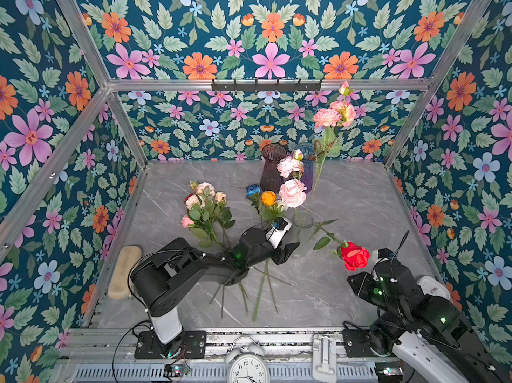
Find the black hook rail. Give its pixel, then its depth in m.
(235, 86), 0.936 m
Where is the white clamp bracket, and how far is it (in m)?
(325, 349), 0.727 m
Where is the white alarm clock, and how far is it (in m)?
(247, 354), 0.691 m
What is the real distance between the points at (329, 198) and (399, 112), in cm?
45.8
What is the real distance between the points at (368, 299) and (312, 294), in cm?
22.7
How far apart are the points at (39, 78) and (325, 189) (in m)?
1.031
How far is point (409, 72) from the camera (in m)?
0.927
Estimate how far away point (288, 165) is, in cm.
73.1
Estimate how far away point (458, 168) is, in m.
0.851
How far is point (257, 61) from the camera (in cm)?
89.1
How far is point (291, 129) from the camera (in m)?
1.126
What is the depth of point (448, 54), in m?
0.852
